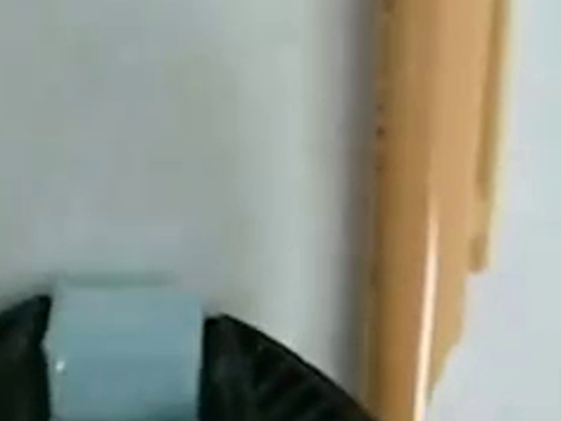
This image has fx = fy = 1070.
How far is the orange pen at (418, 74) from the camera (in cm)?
14.2
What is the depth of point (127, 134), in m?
0.139
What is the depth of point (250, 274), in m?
0.149
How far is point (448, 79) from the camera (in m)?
0.138
